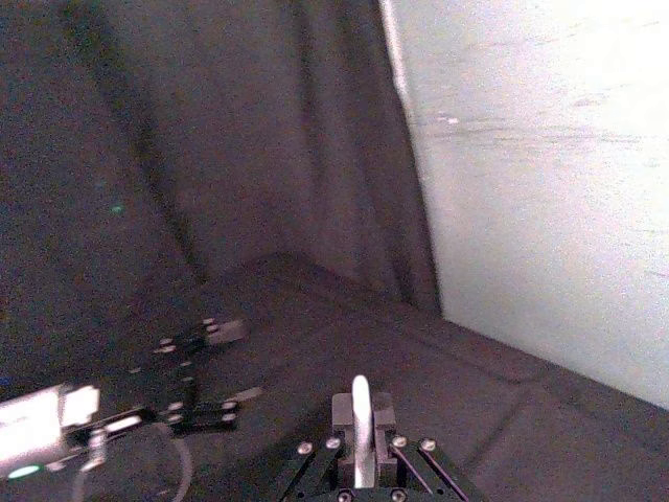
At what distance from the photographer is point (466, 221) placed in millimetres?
817

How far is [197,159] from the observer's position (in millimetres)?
749

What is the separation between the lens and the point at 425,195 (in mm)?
862

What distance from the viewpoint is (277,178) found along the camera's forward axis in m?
0.819

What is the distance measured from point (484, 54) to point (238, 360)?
1.937 feet

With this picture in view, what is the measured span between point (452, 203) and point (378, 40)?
33.7 centimetres

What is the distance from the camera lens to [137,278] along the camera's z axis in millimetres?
750

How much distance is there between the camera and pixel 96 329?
72.8 centimetres

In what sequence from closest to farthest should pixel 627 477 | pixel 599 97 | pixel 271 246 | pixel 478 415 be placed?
pixel 627 477, pixel 478 415, pixel 599 97, pixel 271 246

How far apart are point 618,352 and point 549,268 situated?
0.578 feet

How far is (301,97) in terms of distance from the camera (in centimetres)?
76.9

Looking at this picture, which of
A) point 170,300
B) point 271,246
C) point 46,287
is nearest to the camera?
point 46,287

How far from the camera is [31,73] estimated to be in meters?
0.594

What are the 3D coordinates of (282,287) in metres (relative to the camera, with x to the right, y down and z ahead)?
(-0.088, 0.061, 0.710)

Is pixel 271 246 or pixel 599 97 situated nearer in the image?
pixel 599 97

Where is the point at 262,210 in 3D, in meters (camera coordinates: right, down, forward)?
(-0.144, -0.083, 0.839)

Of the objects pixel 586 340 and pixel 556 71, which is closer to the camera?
pixel 556 71

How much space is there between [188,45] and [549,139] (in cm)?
59.9

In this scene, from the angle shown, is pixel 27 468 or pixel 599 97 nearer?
pixel 27 468

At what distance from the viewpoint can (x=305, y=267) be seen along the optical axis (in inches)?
30.20

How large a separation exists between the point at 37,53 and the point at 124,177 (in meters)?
0.205

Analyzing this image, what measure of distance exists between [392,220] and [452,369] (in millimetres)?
477

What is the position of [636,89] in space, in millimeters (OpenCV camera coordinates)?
(378, -203, 511)
